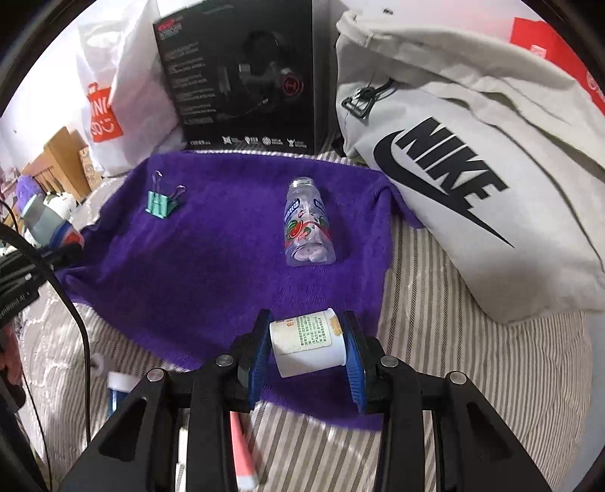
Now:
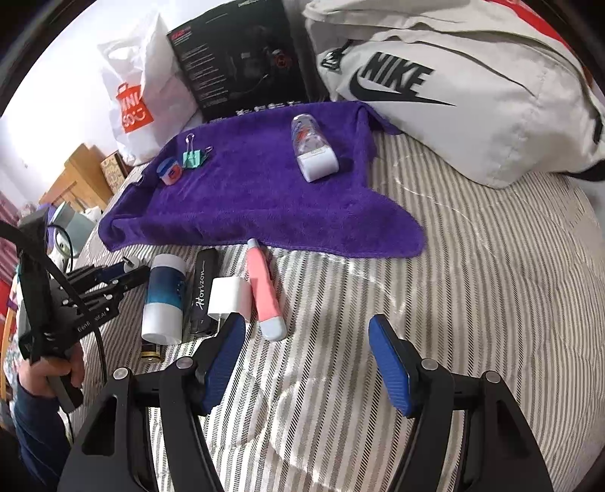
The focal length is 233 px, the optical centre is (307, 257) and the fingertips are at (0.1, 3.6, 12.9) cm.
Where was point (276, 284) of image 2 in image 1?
[249, 436]
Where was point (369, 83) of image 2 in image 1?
[407, 160]
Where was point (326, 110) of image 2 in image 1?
[336, 175]
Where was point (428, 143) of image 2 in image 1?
[456, 264]
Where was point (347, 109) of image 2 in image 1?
[365, 183]
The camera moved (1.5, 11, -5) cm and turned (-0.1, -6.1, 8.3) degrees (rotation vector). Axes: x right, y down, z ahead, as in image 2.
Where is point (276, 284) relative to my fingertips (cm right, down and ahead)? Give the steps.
Same point in image 1: (249, 436)
Lens distortion: too large to triangulate
Estimated depth ≈ 17.9 cm
Right of the camera = (x - centre x) × depth / focal length = (276 - 307) × 17.9 / 233 = -2.4 cm
Down from the camera = (y - centre y) × depth / focal length = (284 - 257) × 17.9 / 233 = 2.1 cm
Offset = (right, down, depth) - fingertips = (-2.4, 2.1, 17.9) - (0.1, 3.6, 12.9) = (-2.5, -1.5, 5.0) cm
Between the fingers? no
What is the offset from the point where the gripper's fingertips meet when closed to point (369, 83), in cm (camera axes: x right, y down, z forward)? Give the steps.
Same point in image 1: (407, 160)
Lens distortion: too large to triangulate
Estimated depth ≈ 20.9 cm
Right of the camera ≈ 7.3 cm
Down from the camera ≈ -20.3 cm
Offset = (right, down, depth) - fingertips = (7.3, -20.3, 20.9) - (0.1, 3.6, 12.9) = (7.2, -23.9, 8.0) cm
Between the fingers? no
